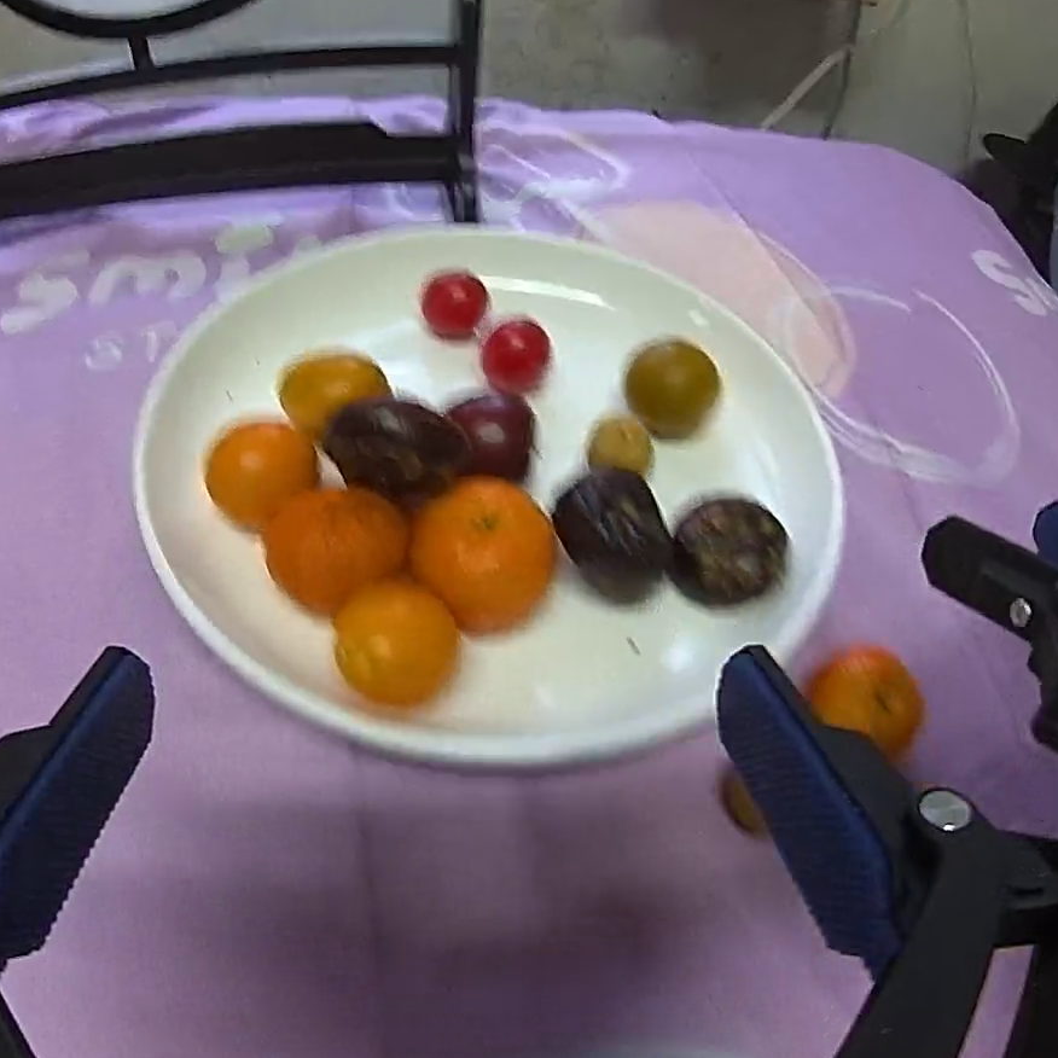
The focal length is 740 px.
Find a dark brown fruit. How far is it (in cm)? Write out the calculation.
Pixel: (609, 524)
Edge pixels: (585, 476), (645, 596)
Size in pixels = √((645 − 585)² + (596 − 476)²) = 134 px
True size ≈ 4.2 cm
Distance from the camera = focal length × true size / size in pixels = 740 × 4.2 / 134 = 23.2 cm
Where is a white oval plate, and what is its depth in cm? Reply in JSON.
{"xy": [588, 682], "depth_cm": 21.7}
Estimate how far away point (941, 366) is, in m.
0.326
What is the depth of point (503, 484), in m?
0.225
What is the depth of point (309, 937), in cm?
16.8
